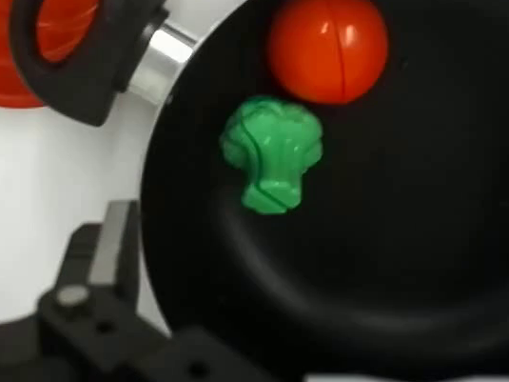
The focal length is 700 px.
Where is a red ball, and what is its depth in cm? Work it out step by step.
Location: (328, 43)
Opposite edges: (271, 30), (385, 58)
Size in the image = sqrt((385 - 271)^2 + (58 - 30)^2) = 117 px
Real size ≈ 5.3 cm
Distance = focal length * real size / size in the image = 700 * 5.3 / 117 = 31.7 cm
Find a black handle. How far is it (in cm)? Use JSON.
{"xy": [78, 83], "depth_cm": 29.3}
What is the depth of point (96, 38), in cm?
28.4
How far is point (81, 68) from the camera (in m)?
0.29
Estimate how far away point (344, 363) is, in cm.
36.7
